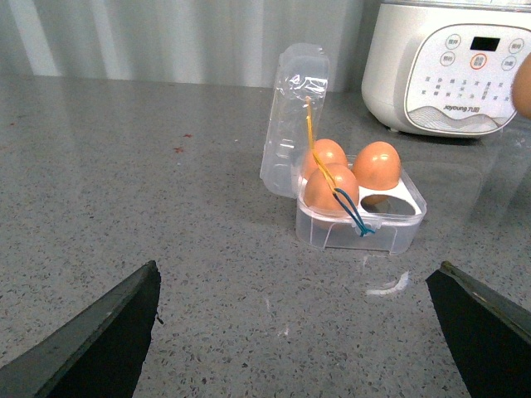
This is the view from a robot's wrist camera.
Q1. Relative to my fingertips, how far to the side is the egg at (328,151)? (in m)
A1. Right: 0.045 meters.

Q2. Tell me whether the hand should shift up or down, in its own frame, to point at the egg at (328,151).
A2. Down.

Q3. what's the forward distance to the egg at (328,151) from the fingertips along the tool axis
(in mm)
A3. Approximately 186 millimeters.

